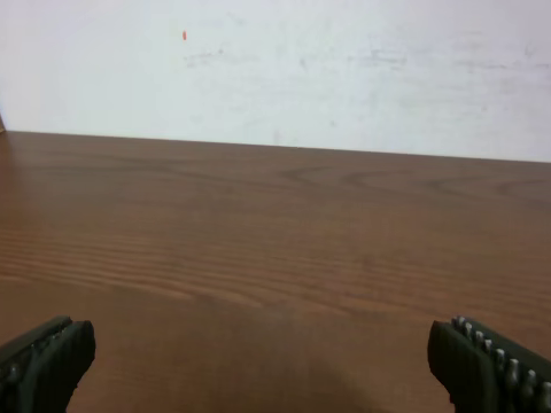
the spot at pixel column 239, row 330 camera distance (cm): 29.9
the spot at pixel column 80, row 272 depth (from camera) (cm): 35.1
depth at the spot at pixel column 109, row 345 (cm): 28.3
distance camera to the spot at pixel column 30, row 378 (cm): 7.1
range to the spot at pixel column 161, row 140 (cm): 63.4
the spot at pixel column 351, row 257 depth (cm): 38.3
